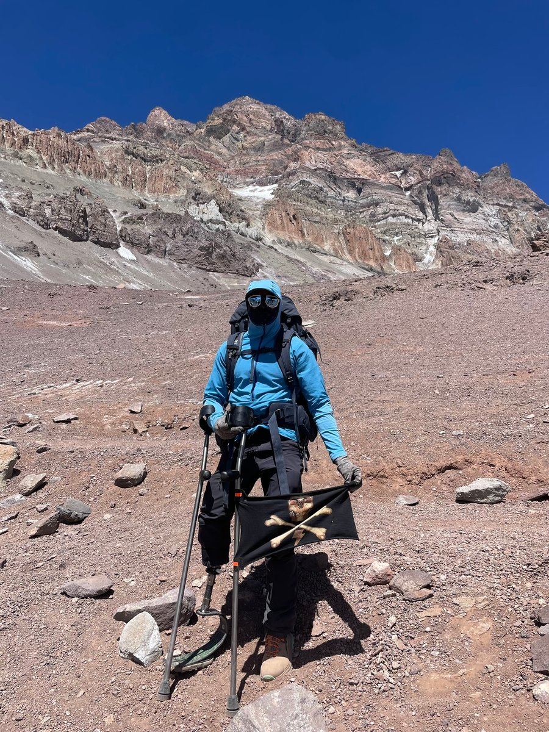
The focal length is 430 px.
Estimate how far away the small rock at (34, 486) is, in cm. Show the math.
Opposite edges: (18, 491), (46, 474)
True size ≈ 39.1 cm
Size in the image = √((46 − 18)² + (491 − 474)²) = 33 px
Distance from the camera = focal length × true size / size in the image = 430 × 39.1 / 33 = 509.5 cm
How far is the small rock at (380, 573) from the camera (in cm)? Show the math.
Opposite edges: (363, 575), (394, 575)
True size ≈ 20.2 cm
Size in the image = 394 − 363 = 31 px
Distance from the camera = focal length × true size / size in the image = 430 × 20.2 / 31 = 280.2 cm
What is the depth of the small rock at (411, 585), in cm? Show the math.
Opposite edges: (388, 584), (432, 584)
True size ≈ 27.2 cm
Size in the image = 432 − 388 = 44 px
Distance from the camera = focal length × true size / size in the image = 430 × 27.2 / 44 = 265.8 cm
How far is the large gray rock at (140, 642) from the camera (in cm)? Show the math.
Opposite edges: (144, 611), (144, 667)
True size ≈ 32.8 cm
Size in the image = 667 − 611 = 56 px
Distance from the camera = focal length × true size / size in the image = 430 × 32.8 / 56 = 251.9 cm
